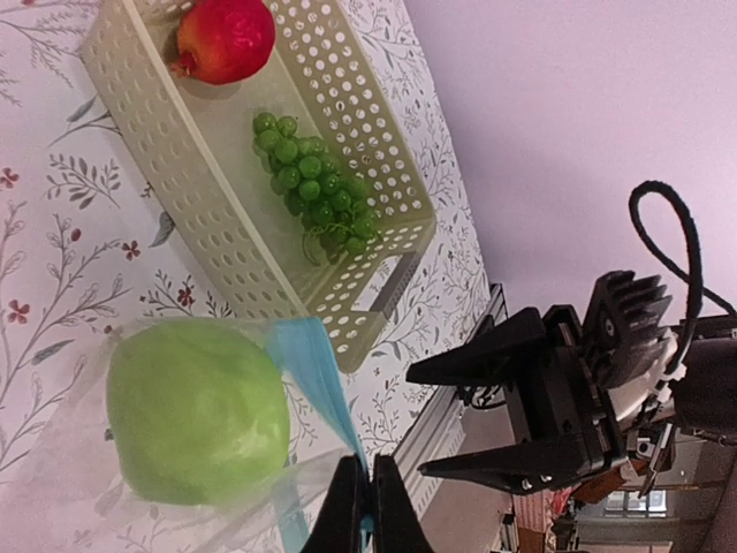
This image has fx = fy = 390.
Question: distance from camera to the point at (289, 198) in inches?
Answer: 13.1

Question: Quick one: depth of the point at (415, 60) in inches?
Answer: 24.0

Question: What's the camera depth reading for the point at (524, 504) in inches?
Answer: 31.1

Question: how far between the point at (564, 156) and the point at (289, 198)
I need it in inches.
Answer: 21.9

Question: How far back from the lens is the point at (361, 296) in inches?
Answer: 12.5

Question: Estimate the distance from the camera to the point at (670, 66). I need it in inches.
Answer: 18.5

